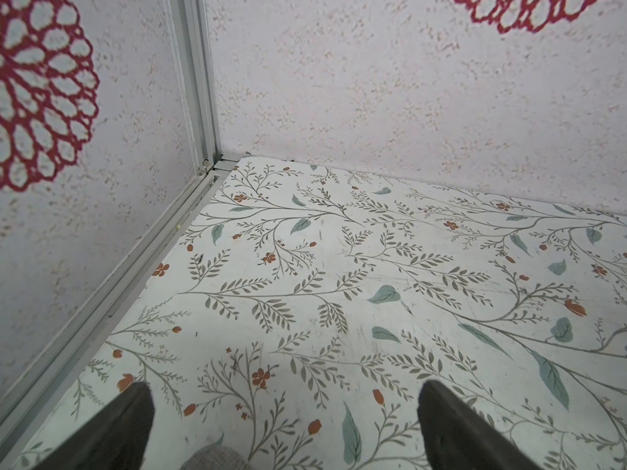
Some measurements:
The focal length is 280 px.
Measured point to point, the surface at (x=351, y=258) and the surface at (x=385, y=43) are 26 centimetres apart.
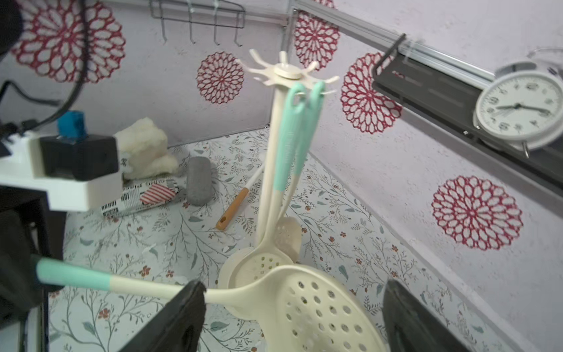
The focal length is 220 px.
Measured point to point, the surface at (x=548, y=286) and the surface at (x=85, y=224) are 99 centimetres apart.
